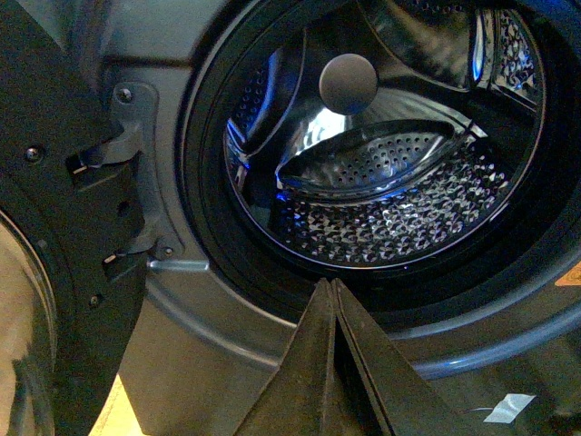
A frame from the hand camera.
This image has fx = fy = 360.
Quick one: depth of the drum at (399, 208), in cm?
73.4 centimetres
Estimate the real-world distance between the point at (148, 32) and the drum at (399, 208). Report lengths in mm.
604 millimetres
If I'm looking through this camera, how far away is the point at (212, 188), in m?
0.304 metres
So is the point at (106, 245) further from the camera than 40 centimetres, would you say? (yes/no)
no
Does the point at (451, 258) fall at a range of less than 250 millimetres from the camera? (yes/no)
no
